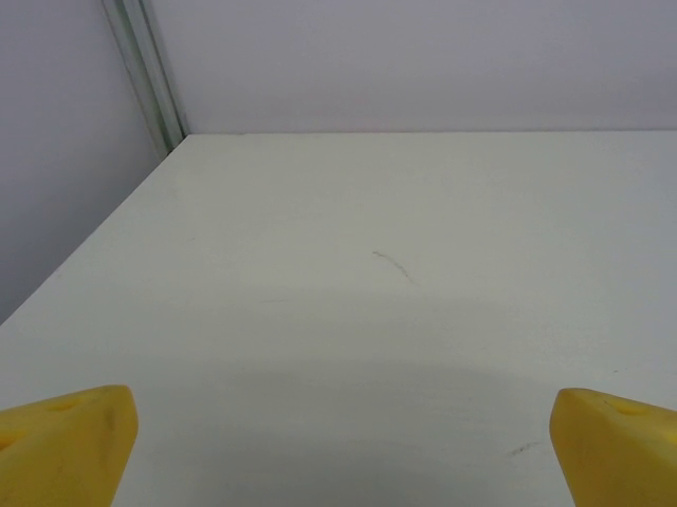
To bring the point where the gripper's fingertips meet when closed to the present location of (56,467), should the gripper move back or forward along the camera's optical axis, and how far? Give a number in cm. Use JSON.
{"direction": "back", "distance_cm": 2.3}

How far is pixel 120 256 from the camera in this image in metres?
0.298

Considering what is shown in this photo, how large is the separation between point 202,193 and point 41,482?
0.312 metres

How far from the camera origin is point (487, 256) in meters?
0.269

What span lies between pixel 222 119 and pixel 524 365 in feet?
1.260

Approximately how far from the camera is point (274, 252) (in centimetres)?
28.8

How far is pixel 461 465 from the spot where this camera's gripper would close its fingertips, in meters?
0.106

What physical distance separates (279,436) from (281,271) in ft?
0.368

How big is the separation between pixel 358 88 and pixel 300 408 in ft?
1.081

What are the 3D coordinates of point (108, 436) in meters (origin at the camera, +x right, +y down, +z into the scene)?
(-0.047, 0.038, 0.085)

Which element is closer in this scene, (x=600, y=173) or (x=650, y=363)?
(x=650, y=363)

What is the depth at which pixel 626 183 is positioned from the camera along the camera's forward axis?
32.3cm

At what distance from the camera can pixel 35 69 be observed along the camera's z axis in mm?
322

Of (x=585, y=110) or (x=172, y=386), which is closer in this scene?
(x=172, y=386)

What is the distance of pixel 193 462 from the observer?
0.179 m

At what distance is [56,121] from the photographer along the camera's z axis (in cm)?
34.3

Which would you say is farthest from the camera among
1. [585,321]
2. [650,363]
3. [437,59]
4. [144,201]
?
[437,59]

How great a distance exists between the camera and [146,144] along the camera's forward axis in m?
0.459

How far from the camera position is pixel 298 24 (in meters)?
0.385

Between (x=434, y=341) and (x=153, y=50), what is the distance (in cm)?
38.9

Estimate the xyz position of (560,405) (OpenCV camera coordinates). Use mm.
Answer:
(49, 33, 89)

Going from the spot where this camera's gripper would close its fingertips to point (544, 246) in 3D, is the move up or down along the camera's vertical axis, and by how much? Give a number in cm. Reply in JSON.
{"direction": "up", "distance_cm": 3.9}

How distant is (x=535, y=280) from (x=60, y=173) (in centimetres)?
37.7

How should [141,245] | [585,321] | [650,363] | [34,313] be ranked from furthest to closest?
[141,245], [34,313], [585,321], [650,363]

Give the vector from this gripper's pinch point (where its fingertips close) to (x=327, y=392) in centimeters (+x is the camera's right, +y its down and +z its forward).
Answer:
(-0.6, 3.3, 10.8)

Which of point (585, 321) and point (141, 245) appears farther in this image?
point (141, 245)

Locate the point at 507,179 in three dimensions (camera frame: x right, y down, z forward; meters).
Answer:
(0.142, -0.061, 0.340)
